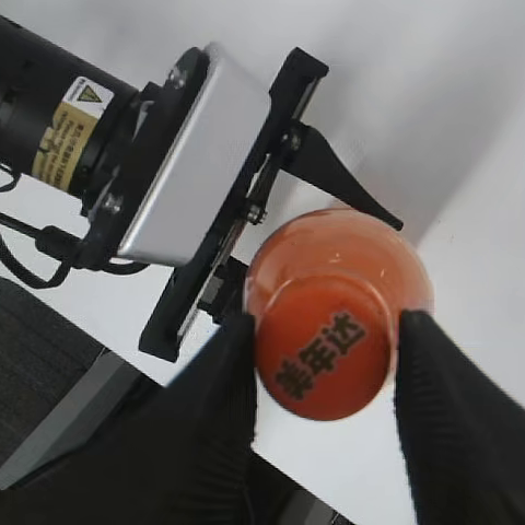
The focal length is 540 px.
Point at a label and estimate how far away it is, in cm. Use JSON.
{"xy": [80, 112], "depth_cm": 21.6}
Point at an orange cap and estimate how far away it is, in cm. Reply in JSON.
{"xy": [325, 343], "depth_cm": 10.9}
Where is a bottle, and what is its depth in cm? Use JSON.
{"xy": [333, 279], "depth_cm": 11.3}
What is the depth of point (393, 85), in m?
0.34
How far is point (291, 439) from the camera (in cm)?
36.3
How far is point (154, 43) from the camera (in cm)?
35.7
